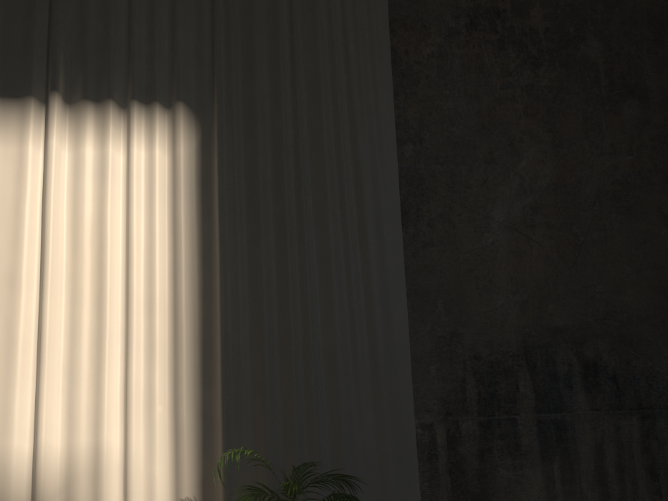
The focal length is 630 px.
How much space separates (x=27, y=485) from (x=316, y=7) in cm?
484

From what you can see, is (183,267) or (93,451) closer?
(93,451)

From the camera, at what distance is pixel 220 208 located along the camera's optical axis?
5433mm

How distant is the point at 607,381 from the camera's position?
569 cm

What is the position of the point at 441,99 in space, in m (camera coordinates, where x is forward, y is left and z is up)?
(6.35, -1.04, 1.44)

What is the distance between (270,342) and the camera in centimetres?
519

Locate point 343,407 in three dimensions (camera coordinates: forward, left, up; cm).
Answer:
(511, -8, -130)

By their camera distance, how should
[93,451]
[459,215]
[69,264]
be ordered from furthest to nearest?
[459,215] > [69,264] > [93,451]

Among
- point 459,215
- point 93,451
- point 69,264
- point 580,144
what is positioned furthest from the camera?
point 580,144

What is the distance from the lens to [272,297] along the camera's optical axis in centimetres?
533

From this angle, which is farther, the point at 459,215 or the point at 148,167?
the point at 459,215

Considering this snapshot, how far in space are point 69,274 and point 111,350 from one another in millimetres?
736

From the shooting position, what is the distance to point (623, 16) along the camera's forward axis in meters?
6.97

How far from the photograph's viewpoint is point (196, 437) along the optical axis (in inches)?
193

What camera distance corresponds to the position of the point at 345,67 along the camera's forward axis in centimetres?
614

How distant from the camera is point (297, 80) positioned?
596 cm

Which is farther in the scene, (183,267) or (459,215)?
(459,215)

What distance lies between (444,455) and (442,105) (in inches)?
131

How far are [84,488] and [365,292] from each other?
108 inches

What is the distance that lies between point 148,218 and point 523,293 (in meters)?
3.41

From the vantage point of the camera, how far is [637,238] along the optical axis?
619cm

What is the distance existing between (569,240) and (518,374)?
1.43 metres

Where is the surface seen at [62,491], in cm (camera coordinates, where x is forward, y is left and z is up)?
(465, 209, -184)
